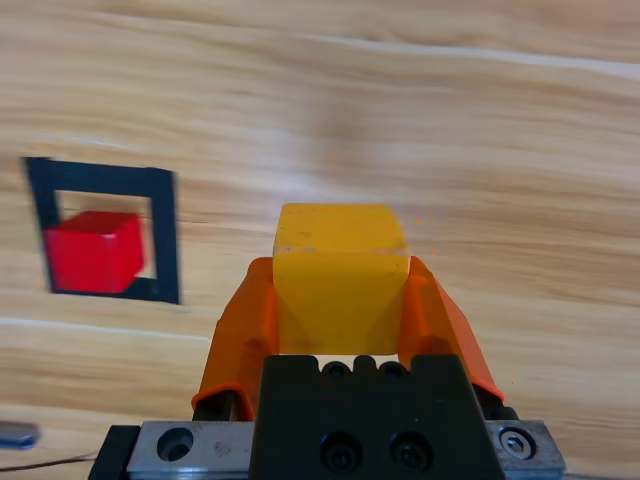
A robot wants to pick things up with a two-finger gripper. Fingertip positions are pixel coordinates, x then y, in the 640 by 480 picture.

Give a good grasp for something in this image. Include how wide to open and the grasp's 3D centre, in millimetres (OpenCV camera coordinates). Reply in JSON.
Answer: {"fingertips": [[47, 214], [166, 273]], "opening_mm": 87, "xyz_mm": [-145, -2, 267]}

